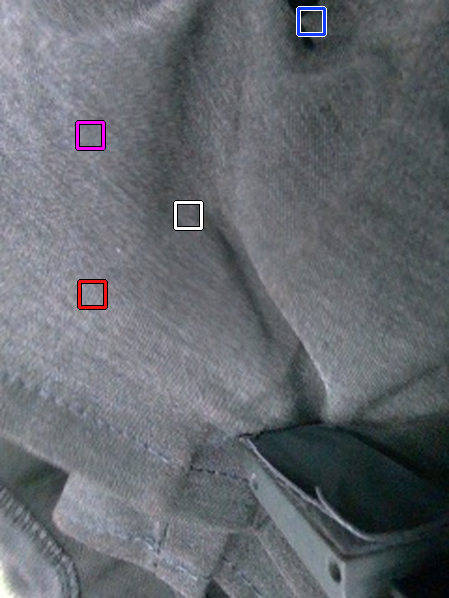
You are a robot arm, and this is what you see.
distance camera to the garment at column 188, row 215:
7.7 cm
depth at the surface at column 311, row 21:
7.6 cm
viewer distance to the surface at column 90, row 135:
7.0 cm
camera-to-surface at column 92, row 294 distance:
8.1 cm
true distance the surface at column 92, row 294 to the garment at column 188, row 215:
2.5 cm
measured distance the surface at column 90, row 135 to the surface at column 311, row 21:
4.9 cm
